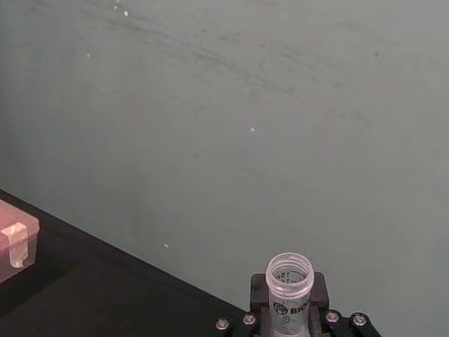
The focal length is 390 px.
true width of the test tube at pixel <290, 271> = 1.5 cm
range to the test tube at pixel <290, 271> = 15.0 cm
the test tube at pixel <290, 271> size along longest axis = 3.1 cm
